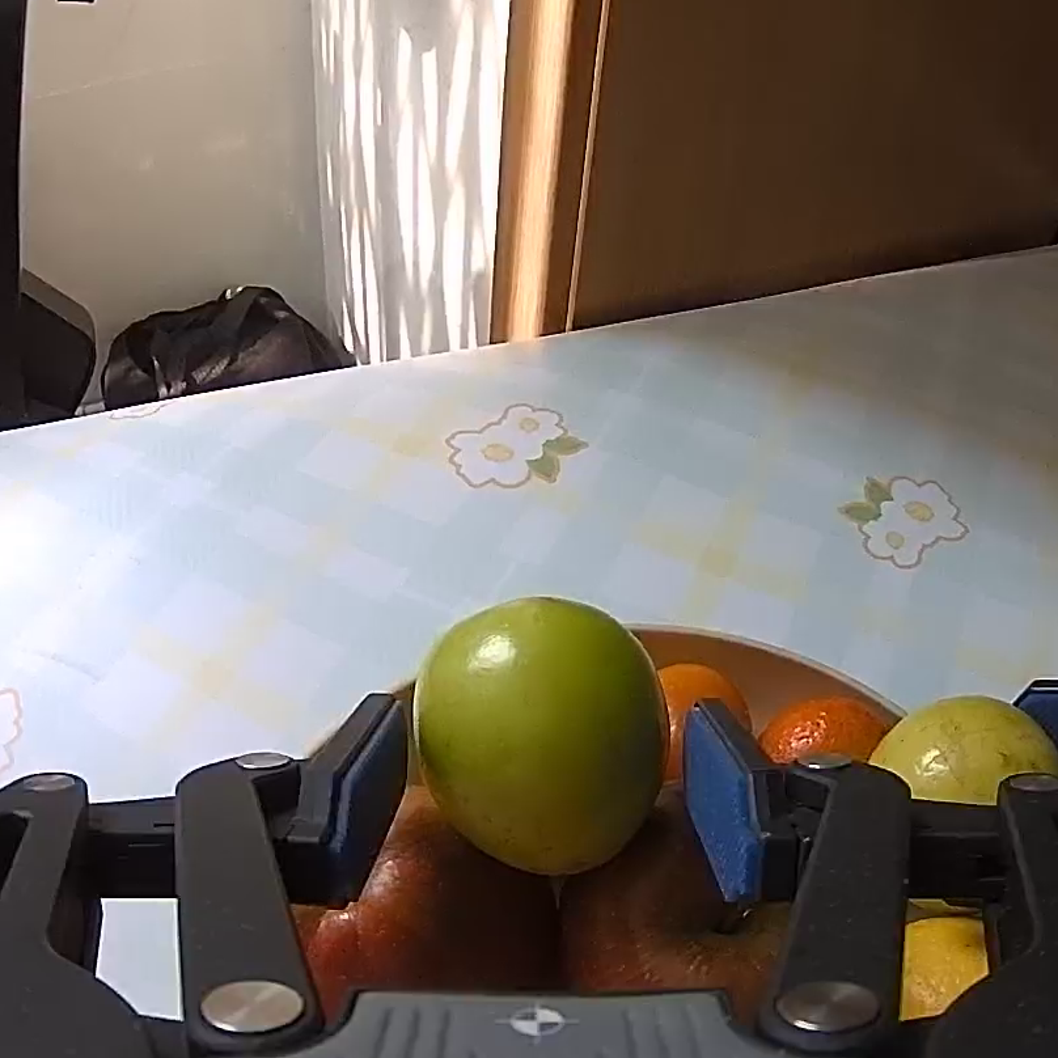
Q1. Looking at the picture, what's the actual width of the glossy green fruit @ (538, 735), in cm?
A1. 4.6 cm

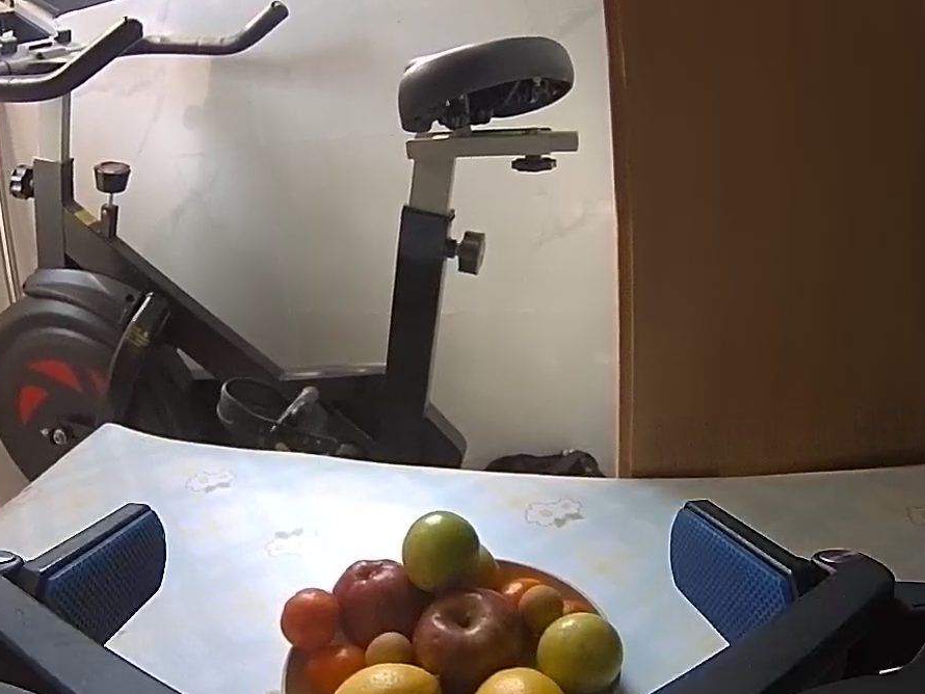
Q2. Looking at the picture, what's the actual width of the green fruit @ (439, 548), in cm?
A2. 4.6 cm

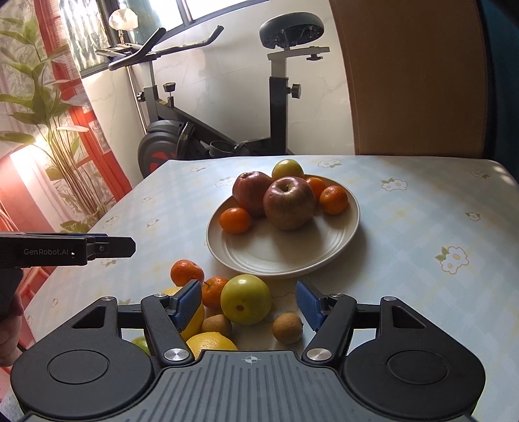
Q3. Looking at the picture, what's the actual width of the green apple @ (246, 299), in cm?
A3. 4.6 cm

